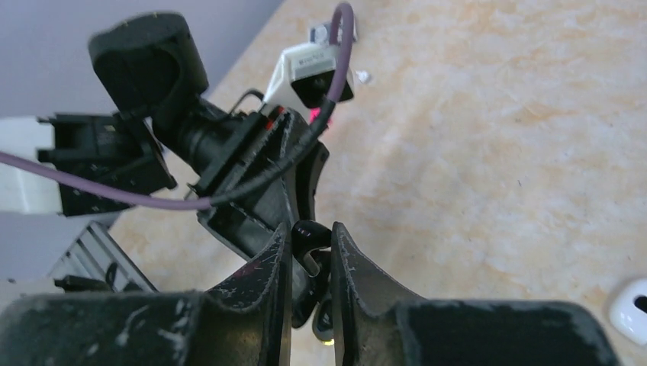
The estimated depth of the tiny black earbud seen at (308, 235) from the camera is 13.7 centimeters.
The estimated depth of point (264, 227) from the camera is 21.4 centimeters.
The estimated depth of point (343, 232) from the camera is 12.9 centimeters.
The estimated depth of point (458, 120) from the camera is 42.6 centimeters.
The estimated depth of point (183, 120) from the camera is 26.3 centimeters.
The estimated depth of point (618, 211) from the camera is 31.3 centimeters.
